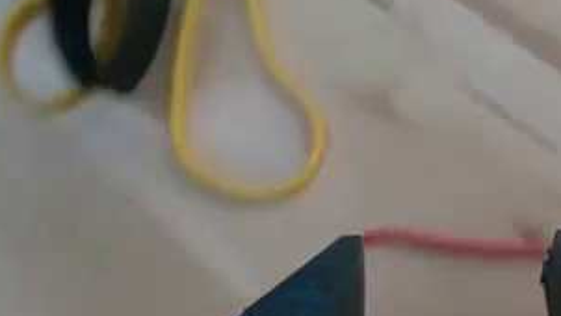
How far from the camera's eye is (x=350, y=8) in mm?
151

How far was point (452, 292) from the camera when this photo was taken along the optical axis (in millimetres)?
131

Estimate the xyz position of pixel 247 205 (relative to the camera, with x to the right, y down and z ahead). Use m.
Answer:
(-0.007, 0.011, 0.151)

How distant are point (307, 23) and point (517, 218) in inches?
2.78

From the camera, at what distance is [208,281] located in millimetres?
151

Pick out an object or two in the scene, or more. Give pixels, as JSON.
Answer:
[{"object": "red band", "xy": [452, 294]}, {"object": "yellow band", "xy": [218, 101]}]

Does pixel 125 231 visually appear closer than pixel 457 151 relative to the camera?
No

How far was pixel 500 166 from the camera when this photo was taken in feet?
0.432

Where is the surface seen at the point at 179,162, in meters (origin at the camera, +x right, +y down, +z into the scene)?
(-0.024, 0.001, 0.159)

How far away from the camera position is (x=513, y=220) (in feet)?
0.422

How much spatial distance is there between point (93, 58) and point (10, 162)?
37mm

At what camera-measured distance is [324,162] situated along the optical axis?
0.480 feet

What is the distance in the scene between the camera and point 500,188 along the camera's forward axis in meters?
0.131

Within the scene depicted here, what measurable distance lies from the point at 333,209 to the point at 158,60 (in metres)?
0.061

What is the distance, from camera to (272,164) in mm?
151

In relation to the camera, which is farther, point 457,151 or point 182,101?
point 182,101

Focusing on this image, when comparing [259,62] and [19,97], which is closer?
[259,62]

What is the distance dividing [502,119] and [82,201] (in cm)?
10.7
